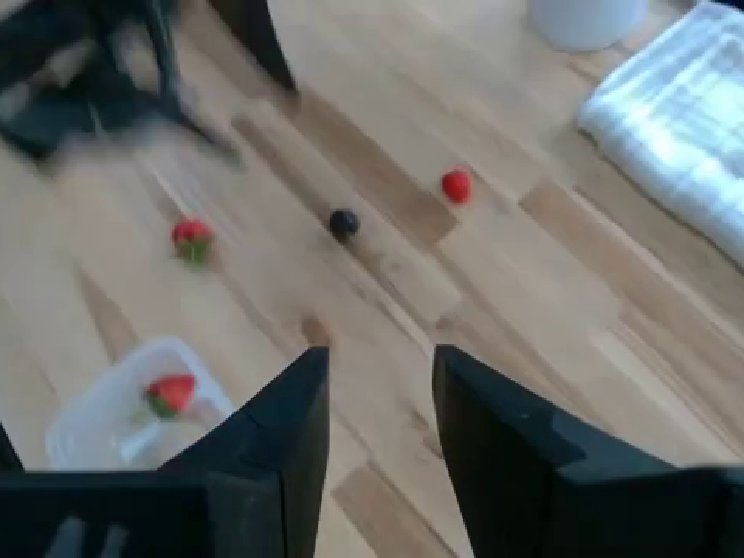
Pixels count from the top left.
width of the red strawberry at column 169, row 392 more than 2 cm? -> yes
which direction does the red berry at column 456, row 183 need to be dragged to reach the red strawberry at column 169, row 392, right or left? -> left
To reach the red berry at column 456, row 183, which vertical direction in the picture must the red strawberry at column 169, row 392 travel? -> up
